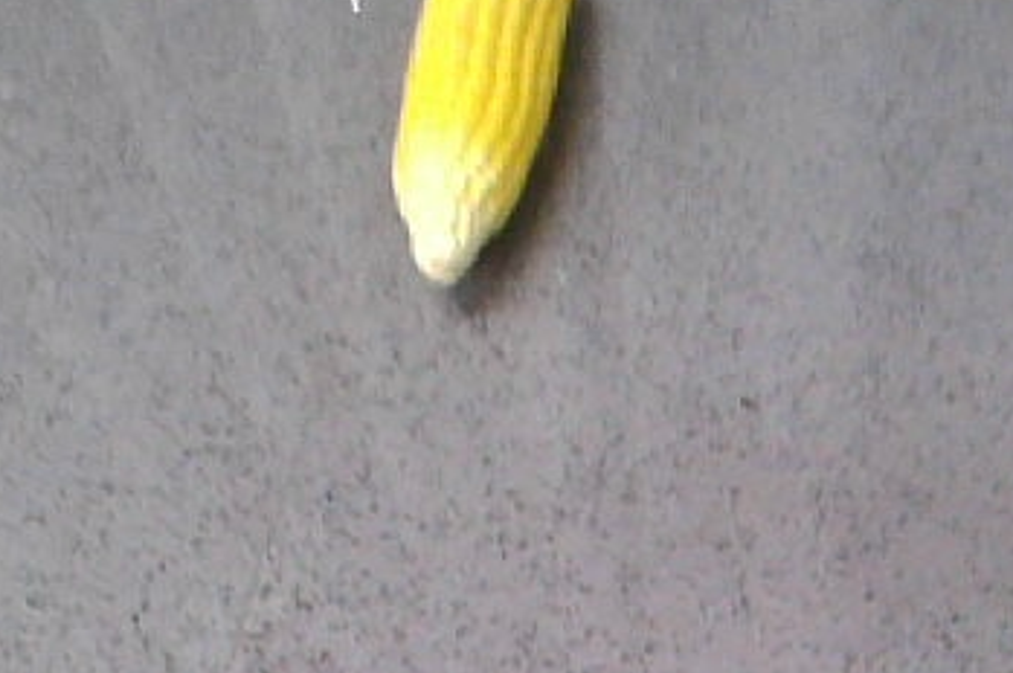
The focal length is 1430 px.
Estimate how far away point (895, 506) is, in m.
0.37
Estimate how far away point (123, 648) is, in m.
0.35
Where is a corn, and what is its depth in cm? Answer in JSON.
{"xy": [497, 7], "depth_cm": 46.0}
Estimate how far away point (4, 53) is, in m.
0.55
